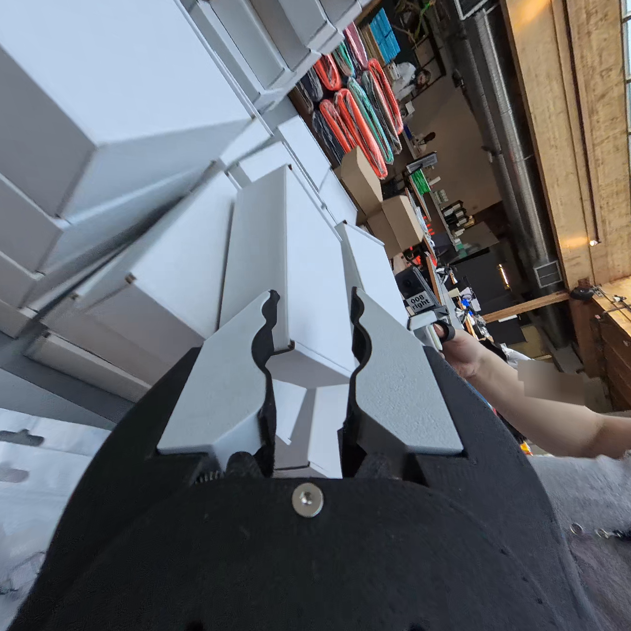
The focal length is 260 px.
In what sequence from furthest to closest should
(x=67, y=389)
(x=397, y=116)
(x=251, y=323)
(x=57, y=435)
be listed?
(x=397, y=116) → (x=67, y=389) → (x=57, y=435) → (x=251, y=323)

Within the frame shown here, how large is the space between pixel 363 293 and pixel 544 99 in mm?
6841

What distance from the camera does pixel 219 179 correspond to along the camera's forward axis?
0.233 meters

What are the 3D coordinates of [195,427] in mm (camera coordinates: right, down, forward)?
(-31, 28, 67)

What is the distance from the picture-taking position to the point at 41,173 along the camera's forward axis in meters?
0.109

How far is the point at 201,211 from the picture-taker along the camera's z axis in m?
0.202

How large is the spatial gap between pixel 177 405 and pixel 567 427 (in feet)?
1.889

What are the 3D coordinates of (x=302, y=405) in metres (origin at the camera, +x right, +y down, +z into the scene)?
(-0.016, 0.111, 0.328)

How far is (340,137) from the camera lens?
106.7cm

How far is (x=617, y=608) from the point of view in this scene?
0.201m

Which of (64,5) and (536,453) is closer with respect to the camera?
(64,5)

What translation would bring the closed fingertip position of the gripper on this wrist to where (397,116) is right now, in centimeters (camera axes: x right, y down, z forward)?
(42.7, -102.3, 122.9)

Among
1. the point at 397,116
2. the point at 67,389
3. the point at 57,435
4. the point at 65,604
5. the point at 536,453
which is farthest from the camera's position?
the point at 536,453

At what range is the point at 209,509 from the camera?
0.049 metres

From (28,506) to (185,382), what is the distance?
0.155 metres

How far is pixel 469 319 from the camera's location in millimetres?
3449

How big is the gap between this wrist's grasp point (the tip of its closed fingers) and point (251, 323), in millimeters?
56

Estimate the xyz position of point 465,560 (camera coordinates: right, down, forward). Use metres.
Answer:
(0.024, 0.040, 0.043)

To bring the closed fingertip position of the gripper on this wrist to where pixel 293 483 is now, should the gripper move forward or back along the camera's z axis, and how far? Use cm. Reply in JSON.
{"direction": "back", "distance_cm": 10.0}

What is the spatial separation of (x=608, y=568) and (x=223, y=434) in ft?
1.174

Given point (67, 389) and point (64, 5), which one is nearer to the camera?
point (64, 5)

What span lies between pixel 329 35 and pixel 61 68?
0.656 m

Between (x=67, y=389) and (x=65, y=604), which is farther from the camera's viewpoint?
(x=67, y=389)

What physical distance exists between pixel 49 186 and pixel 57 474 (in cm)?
16.0

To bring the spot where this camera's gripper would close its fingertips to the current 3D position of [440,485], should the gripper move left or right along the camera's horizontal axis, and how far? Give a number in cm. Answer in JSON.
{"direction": "right", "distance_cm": 2.7}

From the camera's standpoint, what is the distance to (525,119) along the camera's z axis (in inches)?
195.68

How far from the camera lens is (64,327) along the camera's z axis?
0.183m
